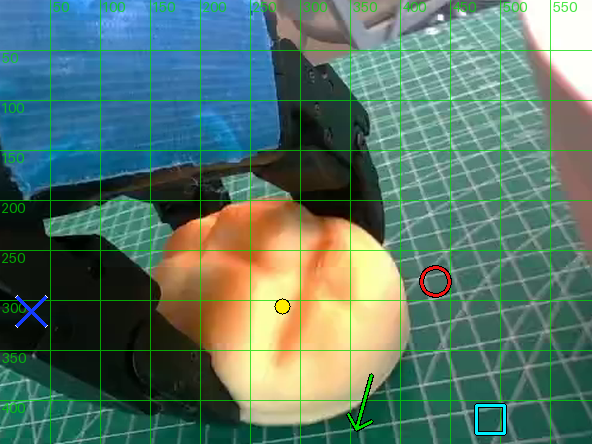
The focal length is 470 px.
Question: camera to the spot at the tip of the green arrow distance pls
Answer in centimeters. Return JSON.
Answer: {"estimate_cm": 13}

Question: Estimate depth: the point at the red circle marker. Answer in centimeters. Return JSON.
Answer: {"estimate_cm": 16}

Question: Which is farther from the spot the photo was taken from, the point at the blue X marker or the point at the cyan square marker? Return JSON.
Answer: {"estimate": "point at the cyan square marker"}

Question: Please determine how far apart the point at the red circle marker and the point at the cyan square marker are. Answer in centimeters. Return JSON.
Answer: {"estimate_cm": 5}

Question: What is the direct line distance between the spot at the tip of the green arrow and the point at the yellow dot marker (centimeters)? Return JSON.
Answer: {"estimate_cm": 5}

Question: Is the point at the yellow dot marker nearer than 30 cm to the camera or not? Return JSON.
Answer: {"estimate": true}

